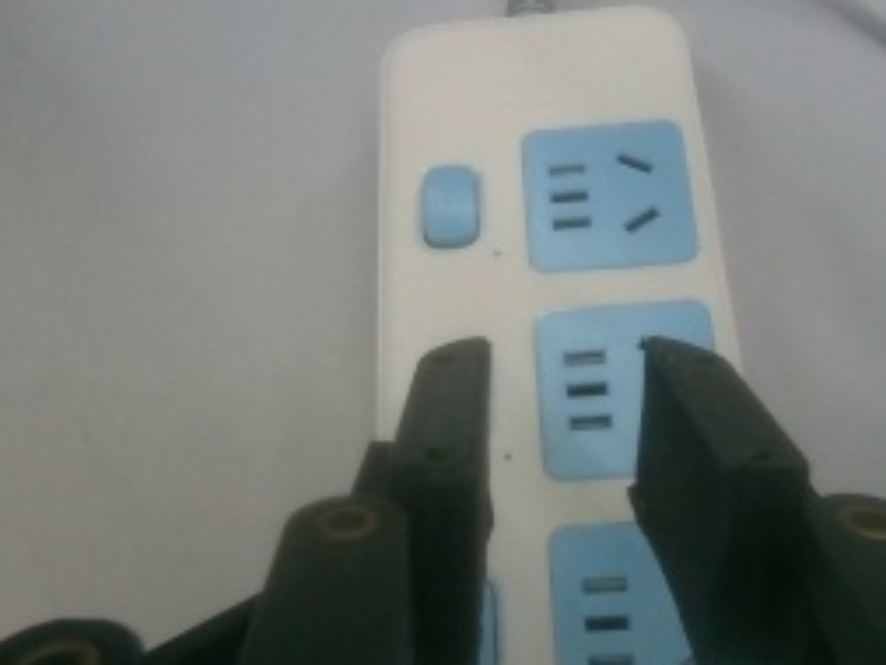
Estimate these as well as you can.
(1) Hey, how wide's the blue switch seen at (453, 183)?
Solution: 1.2 cm
